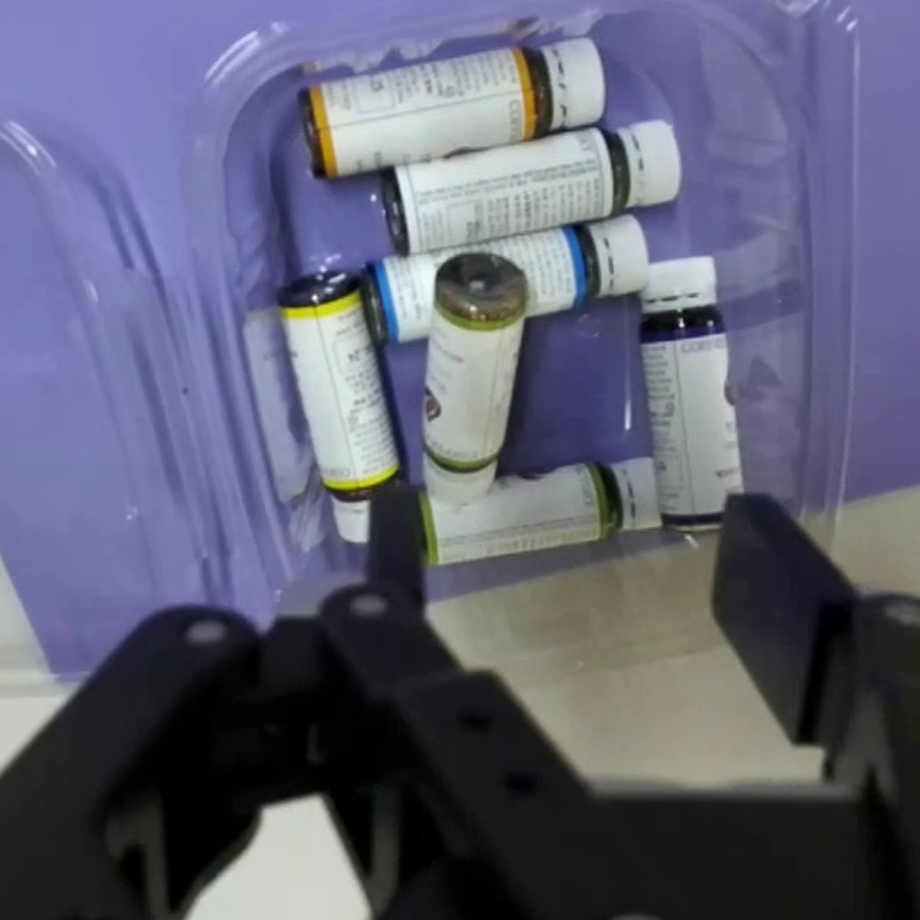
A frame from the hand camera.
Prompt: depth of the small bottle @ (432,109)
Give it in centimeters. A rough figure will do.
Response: It's 27 cm away.

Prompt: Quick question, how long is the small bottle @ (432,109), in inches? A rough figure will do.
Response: Maybe 3 in.

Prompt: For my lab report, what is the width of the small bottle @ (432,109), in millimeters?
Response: Close to 24 mm.

